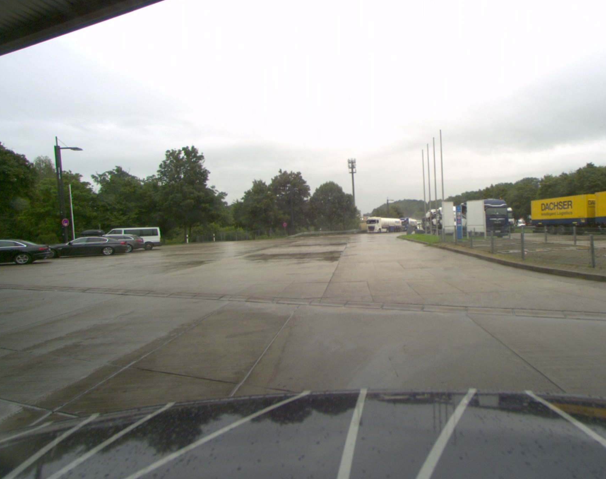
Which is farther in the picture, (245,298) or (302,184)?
(302,184)

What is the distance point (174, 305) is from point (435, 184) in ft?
89.1

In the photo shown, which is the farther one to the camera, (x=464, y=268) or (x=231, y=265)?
(x=231, y=265)

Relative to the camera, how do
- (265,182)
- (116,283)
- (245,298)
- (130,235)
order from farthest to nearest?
(265,182), (130,235), (116,283), (245,298)

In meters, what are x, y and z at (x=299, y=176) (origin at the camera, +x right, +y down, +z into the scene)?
(-0.28, -12.37, 64.07)

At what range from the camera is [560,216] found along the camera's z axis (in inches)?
1140

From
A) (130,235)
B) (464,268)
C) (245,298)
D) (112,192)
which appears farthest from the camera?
(112,192)

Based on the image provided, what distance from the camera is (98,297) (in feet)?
31.5

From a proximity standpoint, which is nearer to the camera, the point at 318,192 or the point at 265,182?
the point at 265,182

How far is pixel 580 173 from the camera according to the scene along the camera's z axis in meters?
46.7

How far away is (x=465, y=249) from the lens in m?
15.4

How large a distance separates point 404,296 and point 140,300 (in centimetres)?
648

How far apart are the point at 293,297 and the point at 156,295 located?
3819 millimetres

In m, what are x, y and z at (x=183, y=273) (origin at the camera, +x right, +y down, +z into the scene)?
(-4.38, 1.30, 13.41)

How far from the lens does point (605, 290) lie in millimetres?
6302

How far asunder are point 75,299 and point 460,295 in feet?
31.9

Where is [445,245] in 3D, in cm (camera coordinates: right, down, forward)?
(905, 42, 1904)

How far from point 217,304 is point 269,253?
540 inches

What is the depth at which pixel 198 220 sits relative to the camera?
174 feet

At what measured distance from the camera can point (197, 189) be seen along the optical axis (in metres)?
45.7

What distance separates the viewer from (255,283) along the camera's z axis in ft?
33.0

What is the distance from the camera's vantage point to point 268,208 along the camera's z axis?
57.0 m

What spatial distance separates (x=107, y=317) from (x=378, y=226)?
2470 inches
